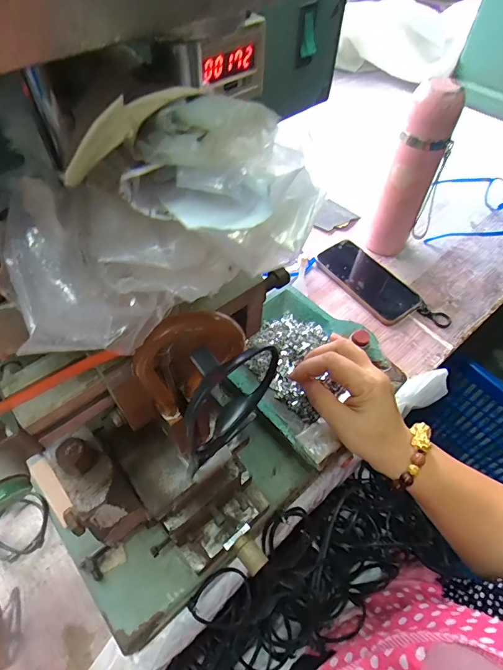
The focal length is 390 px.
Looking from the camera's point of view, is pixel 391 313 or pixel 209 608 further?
pixel 391 313

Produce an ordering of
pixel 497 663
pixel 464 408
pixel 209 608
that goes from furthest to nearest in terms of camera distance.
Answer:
pixel 464 408
pixel 209 608
pixel 497 663

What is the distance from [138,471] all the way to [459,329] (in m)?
0.492

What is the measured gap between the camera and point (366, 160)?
622mm

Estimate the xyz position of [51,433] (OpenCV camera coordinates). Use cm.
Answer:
(-9.6, 4.7, 18.7)

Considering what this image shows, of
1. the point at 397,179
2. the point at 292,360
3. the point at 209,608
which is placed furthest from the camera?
the point at 397,179

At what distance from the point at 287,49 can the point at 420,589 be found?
522mm

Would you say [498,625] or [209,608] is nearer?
[498,625]

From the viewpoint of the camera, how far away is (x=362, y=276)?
60.2 centimetres

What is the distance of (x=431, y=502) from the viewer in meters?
0.347

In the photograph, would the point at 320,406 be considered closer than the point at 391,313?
Yes

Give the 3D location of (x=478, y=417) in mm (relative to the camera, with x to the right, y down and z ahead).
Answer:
(575, 209, 991)

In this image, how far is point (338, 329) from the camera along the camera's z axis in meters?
0.470

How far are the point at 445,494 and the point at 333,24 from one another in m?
0.362

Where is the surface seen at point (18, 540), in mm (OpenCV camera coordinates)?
(-230, 203, 386)

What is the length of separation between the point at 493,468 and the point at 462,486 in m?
0.892

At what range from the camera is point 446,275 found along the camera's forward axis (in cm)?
62.2

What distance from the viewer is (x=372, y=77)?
3.314ft

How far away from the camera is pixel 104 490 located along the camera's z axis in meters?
0.236

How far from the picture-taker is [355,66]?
104.3 centimetres

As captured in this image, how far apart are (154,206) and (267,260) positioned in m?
0.036

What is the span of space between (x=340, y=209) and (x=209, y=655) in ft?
2.192

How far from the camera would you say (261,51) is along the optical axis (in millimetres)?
203
